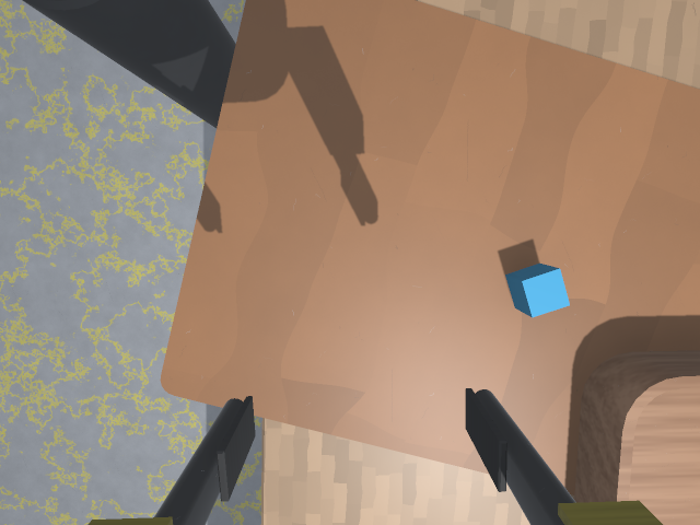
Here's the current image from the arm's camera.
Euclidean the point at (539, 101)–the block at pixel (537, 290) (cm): 11.5
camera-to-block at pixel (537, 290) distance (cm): 22.3
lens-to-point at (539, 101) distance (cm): 23.2
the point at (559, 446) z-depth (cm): 26.2
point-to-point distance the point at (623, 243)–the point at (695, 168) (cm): 6.2
